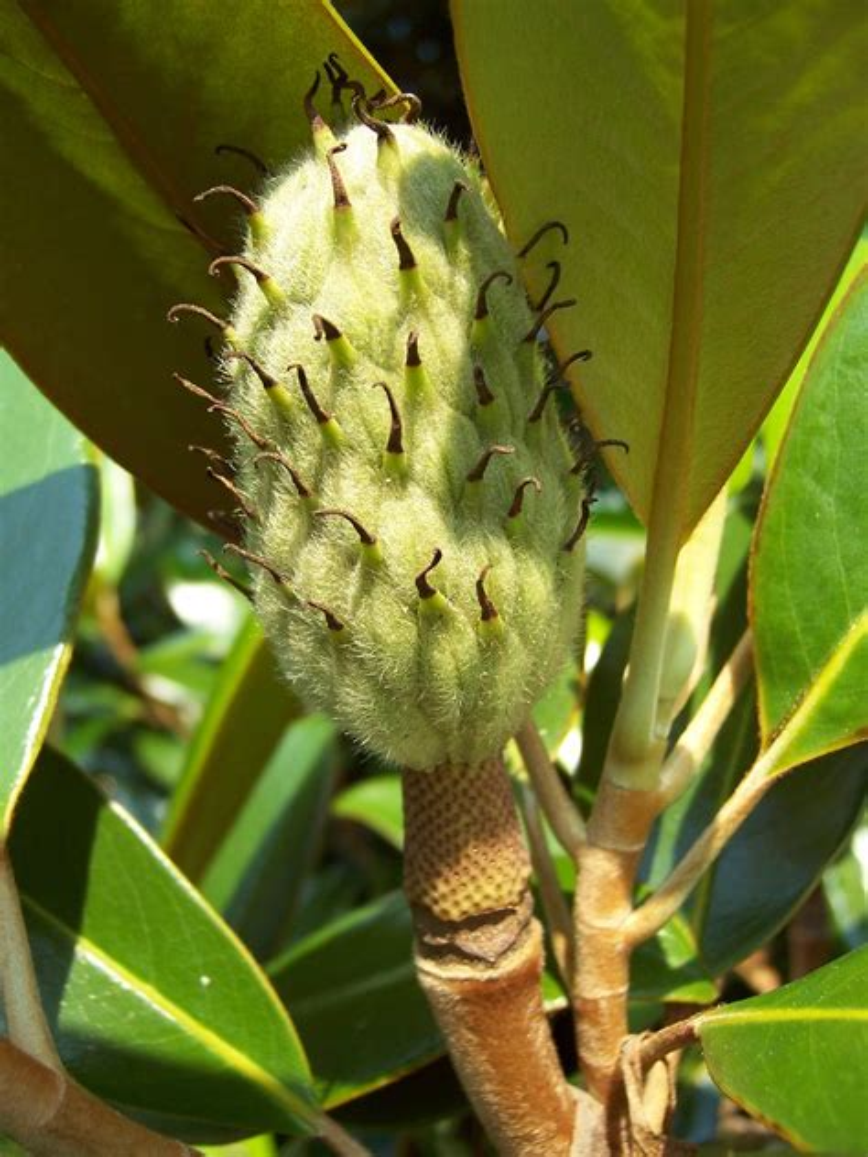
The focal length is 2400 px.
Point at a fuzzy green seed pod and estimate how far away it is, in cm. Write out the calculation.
Pixel: (403, 449)
Edge pixels: (354, 130), (447, 762)
Size in the image = √((447 - 354)² + (762 - 130)²) = 639 px
Physical size ≈ 8.0 cm
Depth = focal length × physical size / size in the image = 2400 × 8.0 / 639 = 30.0 cm
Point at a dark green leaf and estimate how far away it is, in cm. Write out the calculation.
Pixel: (147, 973)
Edge pixels: (26, 789), (253, 1130)
Size in the image = √((253 - 26)² + (1130 - 789)²) = 410 px
Physical size ≈ 6.3 cm
Depth = focal length × physical size / size in the image = 2400 × 6.3 / 410 = 36.9 cm
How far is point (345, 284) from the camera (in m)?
0.294
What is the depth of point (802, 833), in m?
0.382
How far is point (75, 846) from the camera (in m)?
0.380
